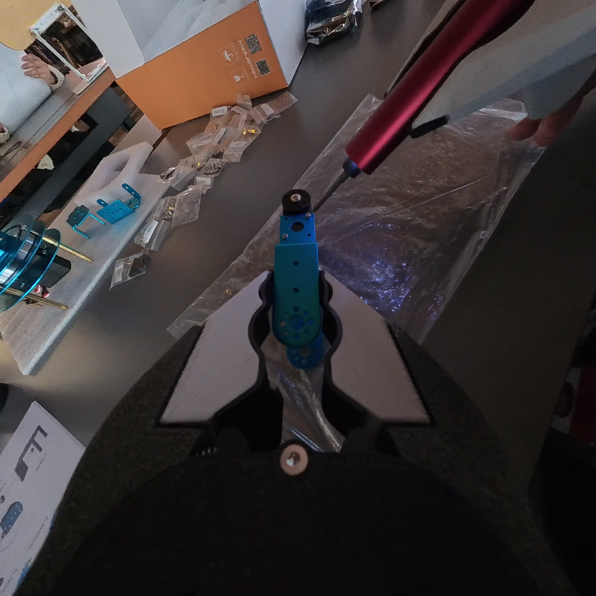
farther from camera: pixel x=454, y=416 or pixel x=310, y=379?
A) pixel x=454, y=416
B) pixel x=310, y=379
B
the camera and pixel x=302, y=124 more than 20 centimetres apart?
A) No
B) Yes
B
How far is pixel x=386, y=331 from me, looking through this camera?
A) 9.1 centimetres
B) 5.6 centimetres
A
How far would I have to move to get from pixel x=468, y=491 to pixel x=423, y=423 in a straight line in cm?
1.5 centimetres.
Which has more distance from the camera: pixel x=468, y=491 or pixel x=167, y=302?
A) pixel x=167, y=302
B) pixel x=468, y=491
A
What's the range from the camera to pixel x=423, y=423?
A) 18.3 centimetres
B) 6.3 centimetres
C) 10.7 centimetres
B
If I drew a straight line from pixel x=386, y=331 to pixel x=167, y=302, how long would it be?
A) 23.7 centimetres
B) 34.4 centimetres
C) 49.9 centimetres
A
